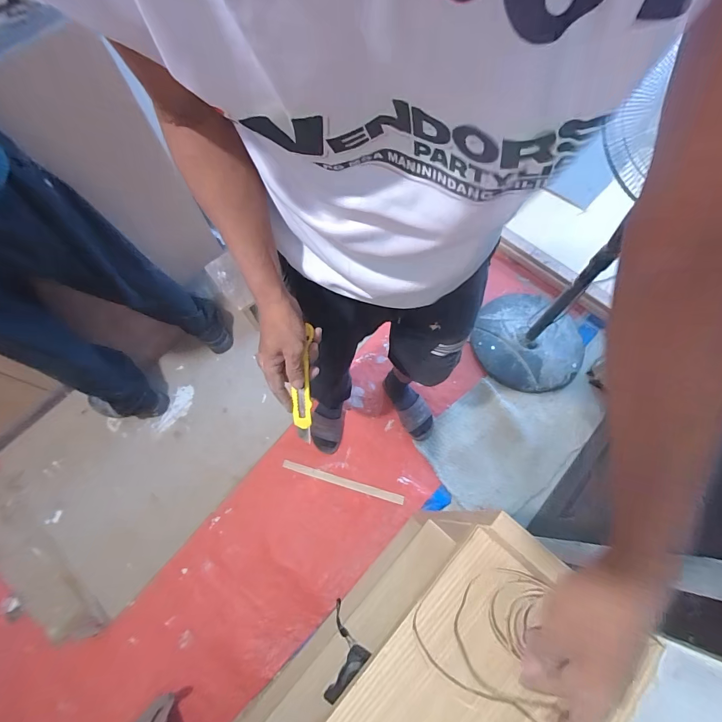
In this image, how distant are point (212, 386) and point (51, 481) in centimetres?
58.8

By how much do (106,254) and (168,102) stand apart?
0.71m

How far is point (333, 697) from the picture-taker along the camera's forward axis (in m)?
0.57

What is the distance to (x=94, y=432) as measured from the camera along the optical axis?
1.21 metres

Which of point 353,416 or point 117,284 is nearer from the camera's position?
point 117,284

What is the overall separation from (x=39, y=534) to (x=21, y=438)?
349mm

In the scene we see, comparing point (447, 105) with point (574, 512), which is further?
point (574, 512)

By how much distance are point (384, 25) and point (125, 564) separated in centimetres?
136.3

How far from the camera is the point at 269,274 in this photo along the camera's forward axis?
1.450ft

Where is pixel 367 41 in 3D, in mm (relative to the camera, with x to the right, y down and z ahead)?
(3, -154, 181)

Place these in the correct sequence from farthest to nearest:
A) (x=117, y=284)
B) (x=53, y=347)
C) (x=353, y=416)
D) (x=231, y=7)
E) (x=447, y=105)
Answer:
(x=353, y=416) → (x=117, y=284) → (x=53, y=347) → (x=447, y=105) → (x=231, y=7)

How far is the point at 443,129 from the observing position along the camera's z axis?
223mm

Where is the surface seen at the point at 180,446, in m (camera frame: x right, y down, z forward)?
(-0.604, 0.288, 1.205)

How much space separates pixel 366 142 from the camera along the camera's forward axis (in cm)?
25.5

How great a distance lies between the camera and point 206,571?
1061 millimetres

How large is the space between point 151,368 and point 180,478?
1.224ft

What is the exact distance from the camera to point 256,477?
45.65 inches

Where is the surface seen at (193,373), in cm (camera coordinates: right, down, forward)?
(-59.8, 4.8, 128.9)

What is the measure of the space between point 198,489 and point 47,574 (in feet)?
1.53

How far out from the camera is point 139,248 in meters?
1.01

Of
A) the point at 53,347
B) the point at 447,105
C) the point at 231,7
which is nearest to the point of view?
the point at 231,7

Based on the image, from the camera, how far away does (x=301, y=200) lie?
1.151 feet

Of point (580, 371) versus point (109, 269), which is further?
point (580, 371)
